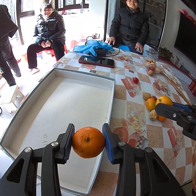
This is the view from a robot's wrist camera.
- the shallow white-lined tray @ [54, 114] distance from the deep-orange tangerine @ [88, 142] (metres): 0.16
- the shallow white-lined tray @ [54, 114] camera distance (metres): 0.21
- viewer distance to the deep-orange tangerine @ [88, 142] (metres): 0.08
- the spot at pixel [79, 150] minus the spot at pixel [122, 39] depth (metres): -0.99
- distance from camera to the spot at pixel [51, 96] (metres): 0.24
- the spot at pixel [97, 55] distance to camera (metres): 0.44
